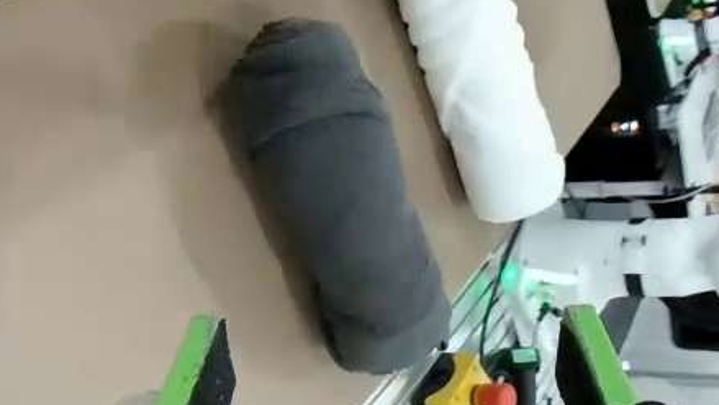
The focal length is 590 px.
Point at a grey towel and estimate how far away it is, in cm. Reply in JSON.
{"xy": [312, 118], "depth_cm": 28.1}
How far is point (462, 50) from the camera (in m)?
0.415
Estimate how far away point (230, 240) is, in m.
0.315
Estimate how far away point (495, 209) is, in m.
0.456
